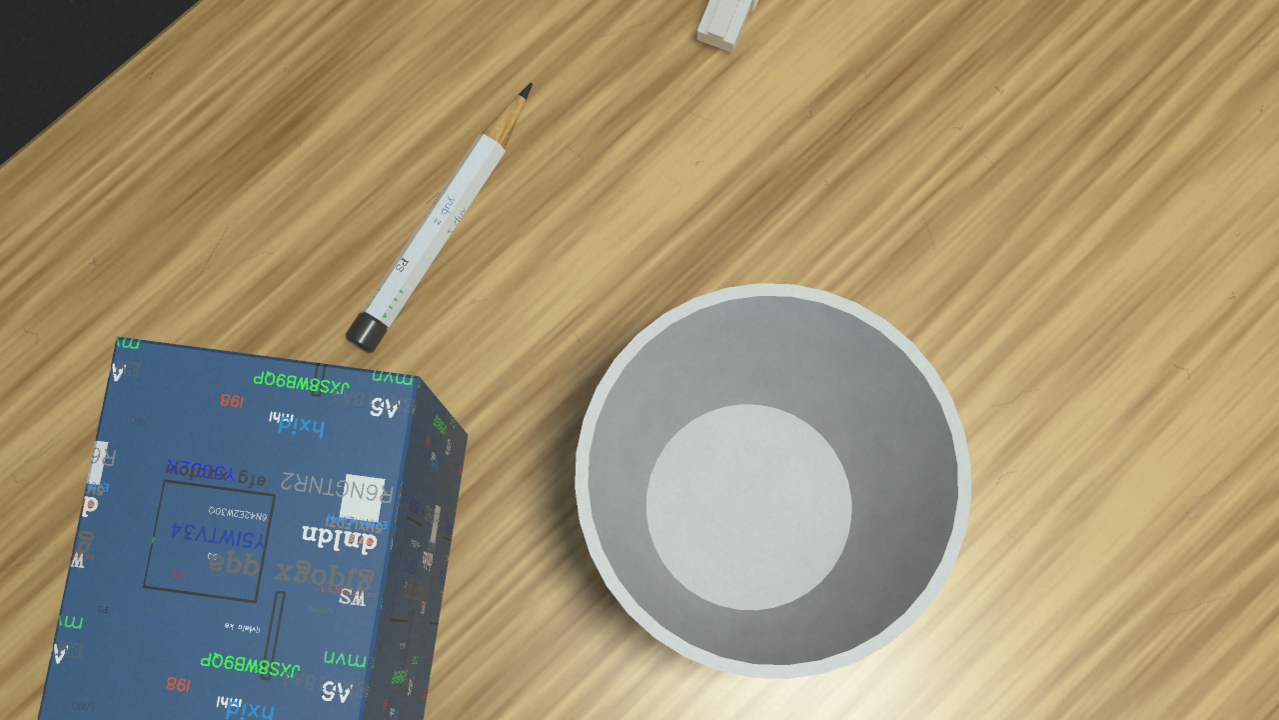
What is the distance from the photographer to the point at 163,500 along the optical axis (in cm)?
31.2

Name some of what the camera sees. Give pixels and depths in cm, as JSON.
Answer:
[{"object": "cup", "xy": [772, 481], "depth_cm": 40.2}]

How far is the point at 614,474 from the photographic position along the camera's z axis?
35.7 centimetres

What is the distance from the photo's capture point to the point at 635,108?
42.7cm

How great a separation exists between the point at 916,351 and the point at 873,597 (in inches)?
2.44

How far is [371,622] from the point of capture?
307 mm

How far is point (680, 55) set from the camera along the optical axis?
0.431m

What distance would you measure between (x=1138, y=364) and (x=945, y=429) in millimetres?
109

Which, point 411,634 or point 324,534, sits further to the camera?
point 411,634

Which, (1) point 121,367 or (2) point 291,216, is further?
(2) point 291,216

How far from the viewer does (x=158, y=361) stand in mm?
318

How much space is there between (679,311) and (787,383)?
0.062 metres

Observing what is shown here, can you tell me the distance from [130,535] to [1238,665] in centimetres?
29.2

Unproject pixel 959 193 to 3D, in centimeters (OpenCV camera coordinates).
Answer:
(9.4, -4.9, 42.2)

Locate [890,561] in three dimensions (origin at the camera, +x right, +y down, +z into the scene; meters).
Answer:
(0.062, 0.050, 0.356)

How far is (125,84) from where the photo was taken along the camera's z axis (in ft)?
1.408

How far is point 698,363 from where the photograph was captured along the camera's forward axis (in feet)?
1.205

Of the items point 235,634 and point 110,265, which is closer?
point 235,634
